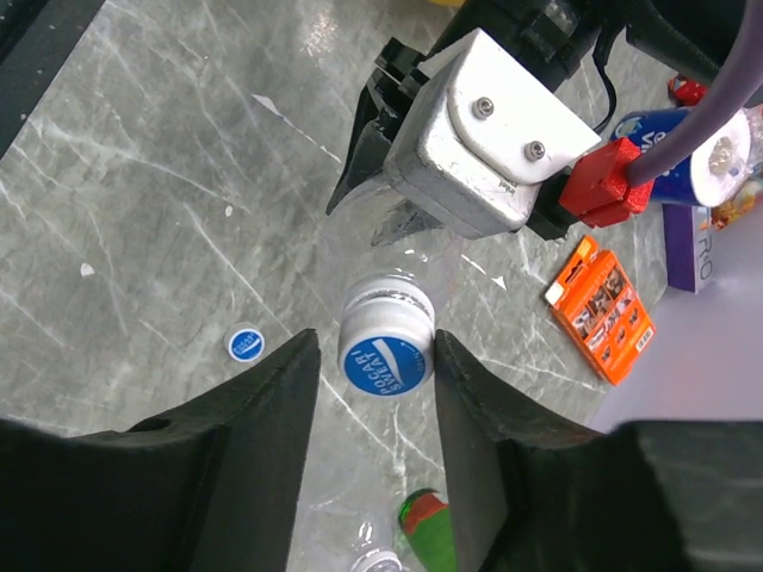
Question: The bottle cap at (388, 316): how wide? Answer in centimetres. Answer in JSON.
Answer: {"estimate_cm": 2.8}

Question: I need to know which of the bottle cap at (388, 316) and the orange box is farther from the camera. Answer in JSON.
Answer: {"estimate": "orange box"}

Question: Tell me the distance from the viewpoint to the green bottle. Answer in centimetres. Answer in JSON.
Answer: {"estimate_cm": 50.5}

